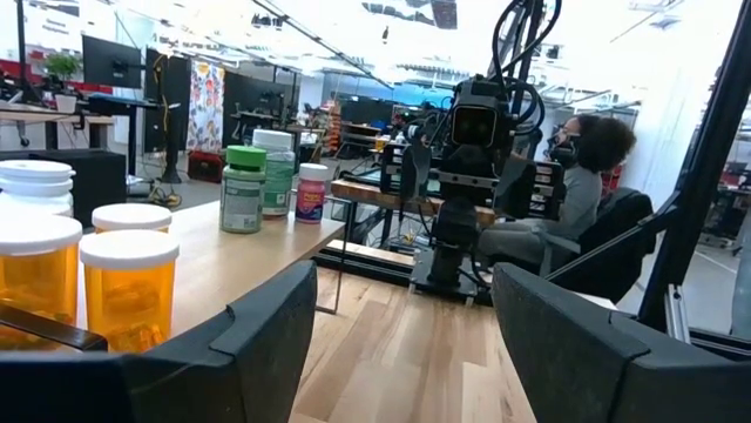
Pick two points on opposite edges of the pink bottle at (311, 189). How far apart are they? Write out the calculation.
True size ≈ 7.8 cm
Endpoints: (308, 222), (314, 165)
Apparent size = √((314 - 308)² + (222 - 165)²) = 57 px
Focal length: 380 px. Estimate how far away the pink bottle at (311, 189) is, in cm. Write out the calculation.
Distance = focal length × true size / apparent size = 380 × 7.8 / 57 = 52.0 cm
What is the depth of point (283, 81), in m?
5.151
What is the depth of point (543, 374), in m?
0.080
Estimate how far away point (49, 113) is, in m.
2.825
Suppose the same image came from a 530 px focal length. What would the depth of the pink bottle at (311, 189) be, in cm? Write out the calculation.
Distance = focal length × true size / apparent size = 530 × 7.8 / 57 = 72.5 cm
